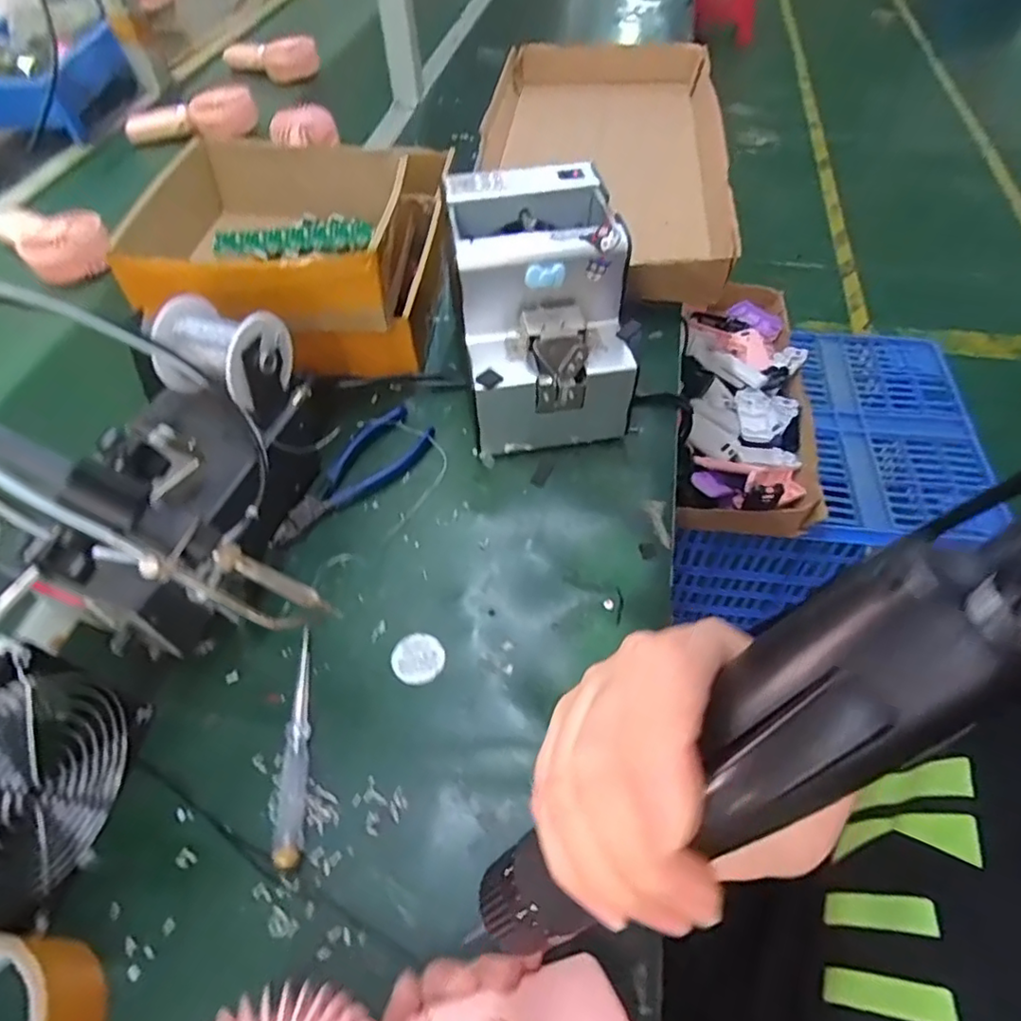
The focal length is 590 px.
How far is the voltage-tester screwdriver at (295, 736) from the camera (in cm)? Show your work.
Edge pixels: (307, 628), (284, 873)
Physical size parallel to the image plane ≈ 14.8 cm
Size in pixels = √((307 − 284)² + (873 − 628)²) = 246 px
Depth = focal length × physical size / size in pixels = 590 × 14.8 / 246 = 35.5 cm
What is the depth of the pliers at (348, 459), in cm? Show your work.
Edge pixels: (273, 549), (407, 415)
Physical size parallel to the image plane ≈ 14.9 cm
Size in pixels = √((407 − 273)² + (549 − 415)²) = 190 px
Depth = focal length × physical size / size in pixels = 590 × 14.9 / 190 = 46.3 cm
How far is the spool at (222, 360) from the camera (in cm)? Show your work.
Edge pixels: (150, 337), (293, 369)
Physical size parallel to the image plane ≈ 10.2 cm
Size in pixels = √((293 − 150)² + (369 − 337)²) = 147 px
Depth = focal length × physical size / size in pixels = 590 × 10.2 / 147 = 40.9 cm
